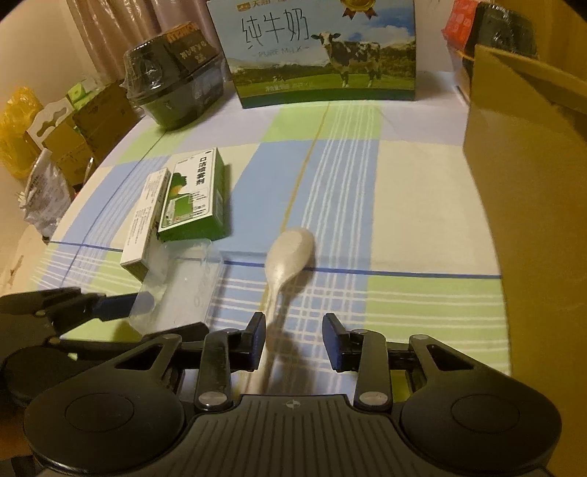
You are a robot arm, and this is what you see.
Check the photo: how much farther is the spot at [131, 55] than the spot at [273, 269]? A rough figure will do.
88 mm
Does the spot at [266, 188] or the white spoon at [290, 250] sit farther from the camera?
the spot at [266, 188]
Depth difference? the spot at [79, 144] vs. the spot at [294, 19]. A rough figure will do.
529 mm
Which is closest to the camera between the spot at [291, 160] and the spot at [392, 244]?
the spot at [392, 244]
